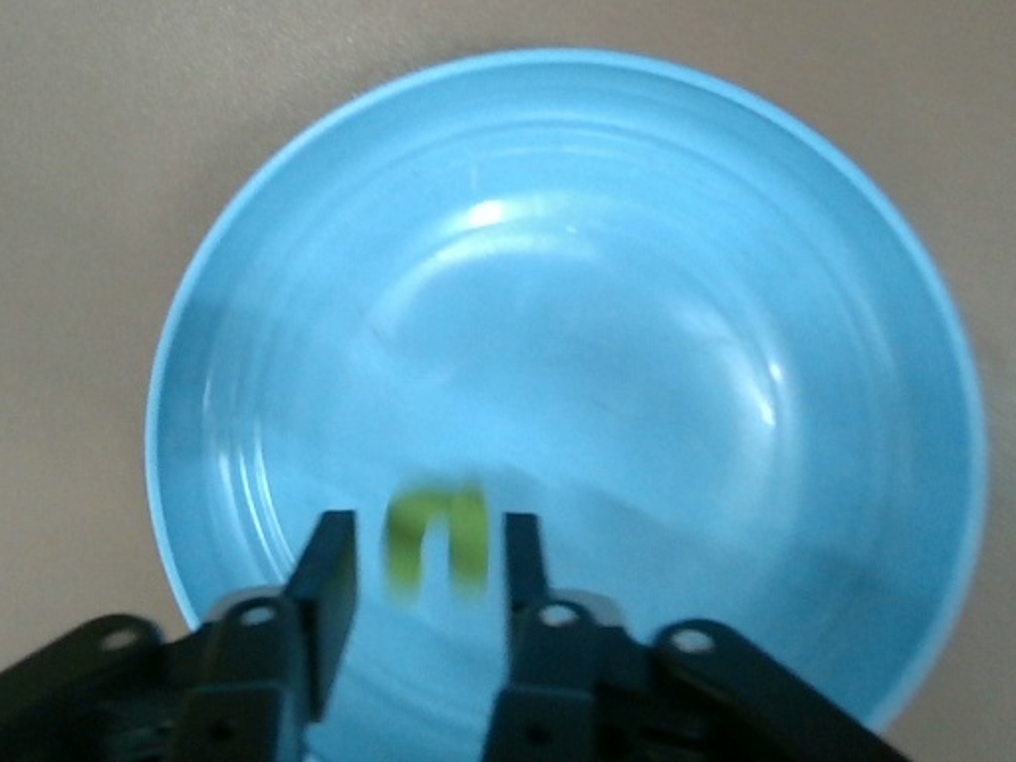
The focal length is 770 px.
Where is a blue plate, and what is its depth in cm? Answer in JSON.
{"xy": [669, 304], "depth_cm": 19.7}
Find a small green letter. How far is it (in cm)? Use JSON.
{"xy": [467, 536], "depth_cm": 20.6}
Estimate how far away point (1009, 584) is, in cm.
20.3
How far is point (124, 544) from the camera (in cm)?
22.1
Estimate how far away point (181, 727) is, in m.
0.086
